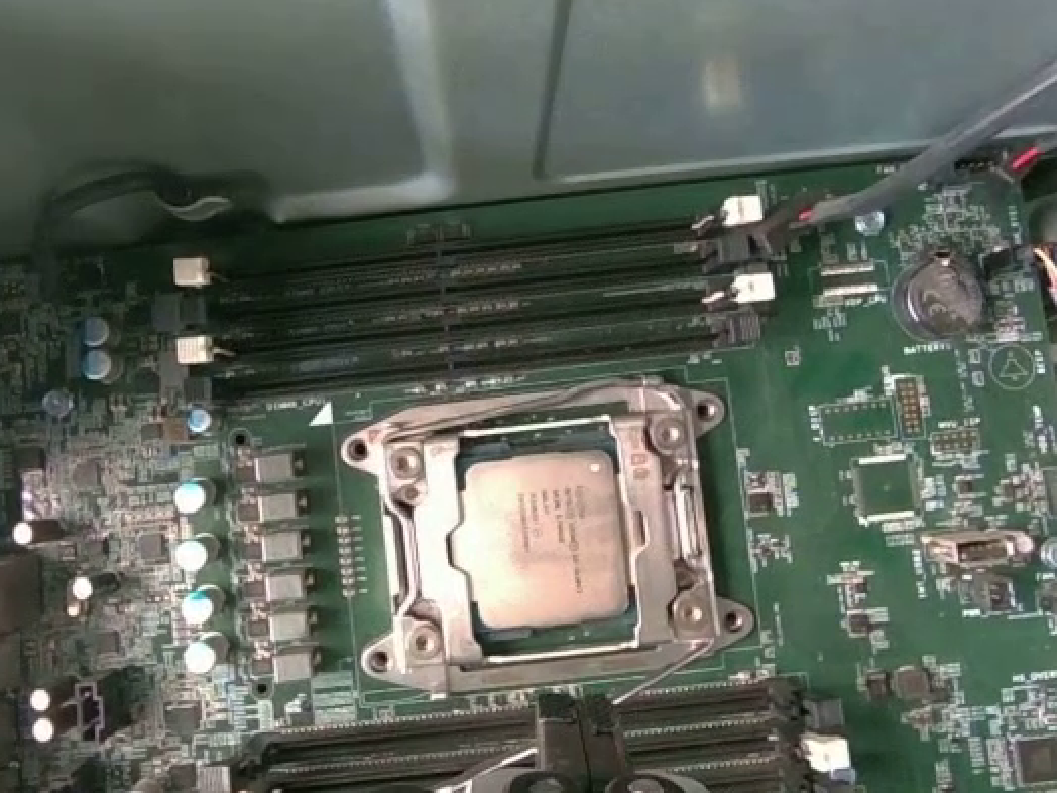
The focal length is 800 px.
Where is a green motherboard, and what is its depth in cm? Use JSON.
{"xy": [890, 495], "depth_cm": 21.3}
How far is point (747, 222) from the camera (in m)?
0.204
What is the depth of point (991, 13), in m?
0.143
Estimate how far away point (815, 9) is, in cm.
13.5
